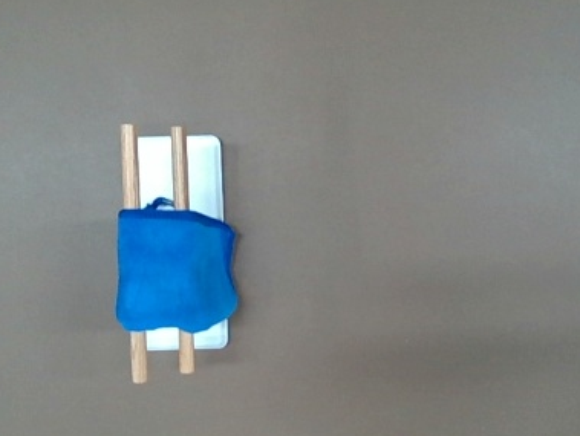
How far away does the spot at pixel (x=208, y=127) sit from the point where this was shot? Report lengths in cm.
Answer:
67.8 cm
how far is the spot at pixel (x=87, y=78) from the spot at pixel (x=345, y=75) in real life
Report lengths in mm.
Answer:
286 mm
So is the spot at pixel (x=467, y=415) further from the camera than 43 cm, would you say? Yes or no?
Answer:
Yes
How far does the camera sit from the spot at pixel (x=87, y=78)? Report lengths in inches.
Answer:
26.6 in
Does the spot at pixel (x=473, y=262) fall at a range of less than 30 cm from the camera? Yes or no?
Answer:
No
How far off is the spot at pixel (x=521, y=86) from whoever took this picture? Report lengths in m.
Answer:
0.681 m
